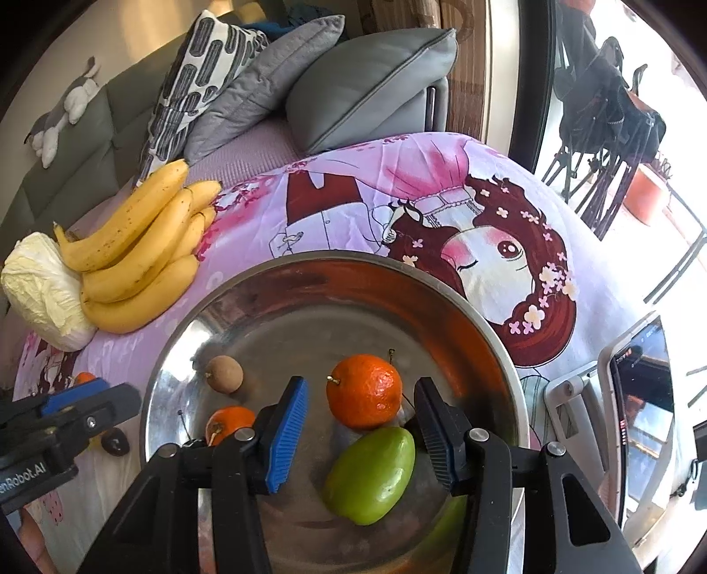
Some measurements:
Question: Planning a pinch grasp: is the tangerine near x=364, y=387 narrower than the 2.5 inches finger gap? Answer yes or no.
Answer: yes

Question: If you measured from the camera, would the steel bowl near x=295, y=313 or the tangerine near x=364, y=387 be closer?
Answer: the tangerine

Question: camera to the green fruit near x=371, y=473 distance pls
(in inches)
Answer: around 4.3 inches

